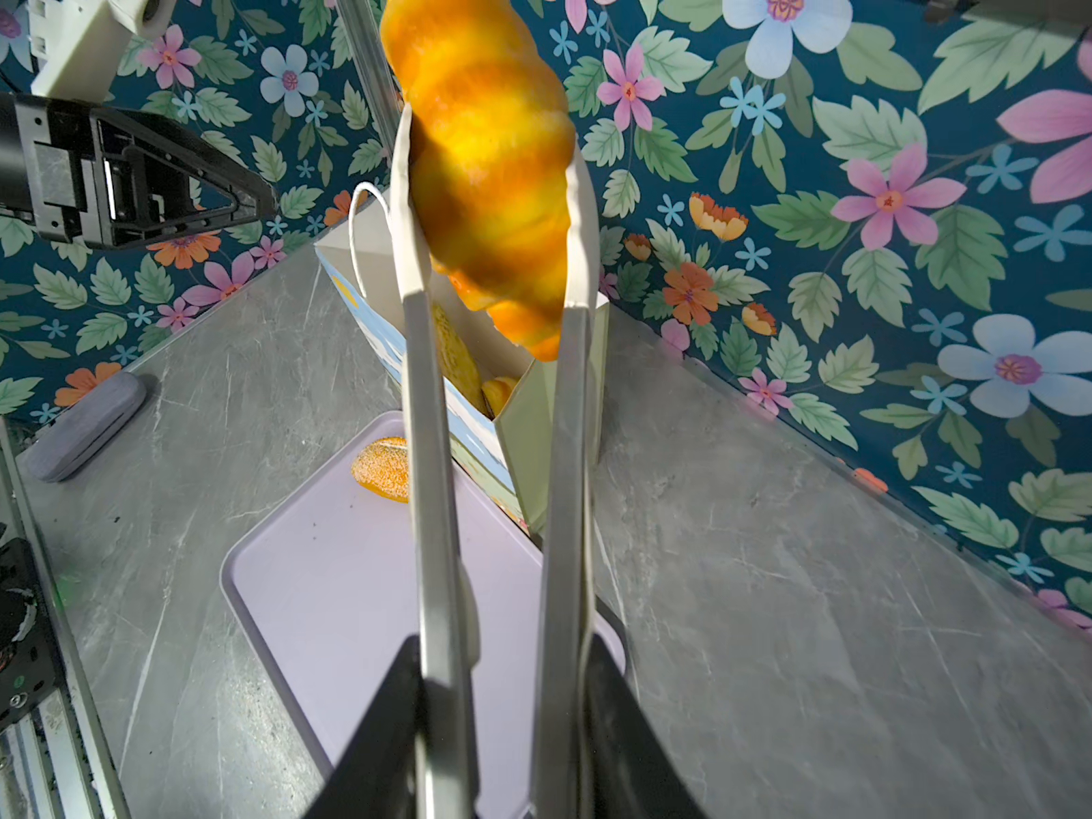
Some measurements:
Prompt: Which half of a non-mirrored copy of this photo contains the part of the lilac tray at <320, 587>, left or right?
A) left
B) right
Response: A

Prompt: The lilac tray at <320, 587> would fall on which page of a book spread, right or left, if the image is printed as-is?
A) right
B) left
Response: B

